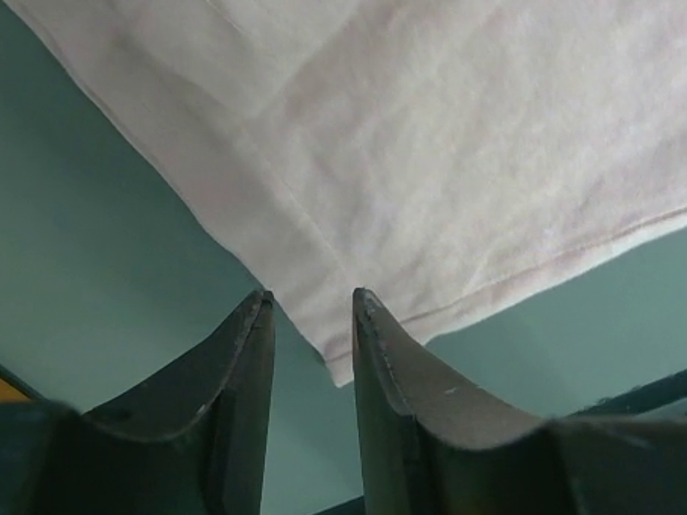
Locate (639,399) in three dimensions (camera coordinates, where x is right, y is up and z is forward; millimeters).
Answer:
(105, -50, 218)

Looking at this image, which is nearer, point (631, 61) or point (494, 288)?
point (631, 61)

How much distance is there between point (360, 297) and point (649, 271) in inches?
3.97

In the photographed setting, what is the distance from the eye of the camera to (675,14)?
139 mm

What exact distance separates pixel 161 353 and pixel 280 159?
0.288 ft

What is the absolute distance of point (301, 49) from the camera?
4.94 inches

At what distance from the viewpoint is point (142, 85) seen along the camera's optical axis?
0.479ft

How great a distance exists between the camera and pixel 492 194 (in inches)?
6.55

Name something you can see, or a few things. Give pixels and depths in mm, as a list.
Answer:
- shirt [451, 93]: 150 mm

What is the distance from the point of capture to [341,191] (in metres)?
0.165

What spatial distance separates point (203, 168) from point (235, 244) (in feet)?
0.085

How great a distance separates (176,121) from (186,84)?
0.011m

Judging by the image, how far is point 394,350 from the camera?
10.3 cm

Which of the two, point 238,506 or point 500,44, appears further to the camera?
point 500,44

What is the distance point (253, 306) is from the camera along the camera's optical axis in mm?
129

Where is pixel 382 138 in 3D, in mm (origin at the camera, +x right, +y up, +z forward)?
(10, 31, 156)

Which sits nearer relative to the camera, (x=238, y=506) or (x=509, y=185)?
(x=238, y=506)

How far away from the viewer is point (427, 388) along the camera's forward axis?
87 millimetres
